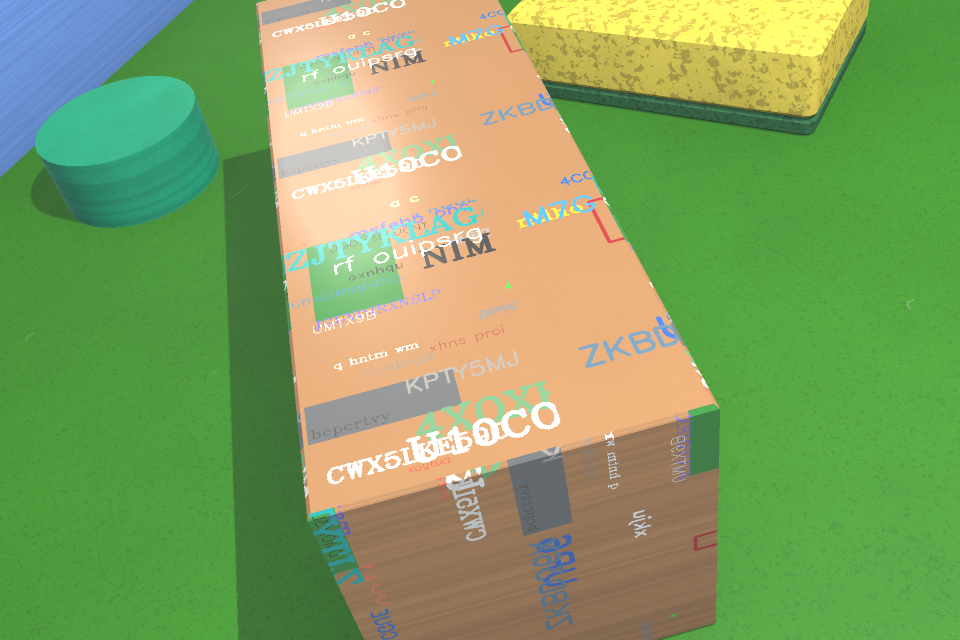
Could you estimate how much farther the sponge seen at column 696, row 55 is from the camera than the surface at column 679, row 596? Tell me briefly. 129 millimeters more distance.
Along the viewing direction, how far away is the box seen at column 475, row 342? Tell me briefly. About 177 millimeters.
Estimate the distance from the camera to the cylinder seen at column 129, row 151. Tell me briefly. It's 334 millimeters away.
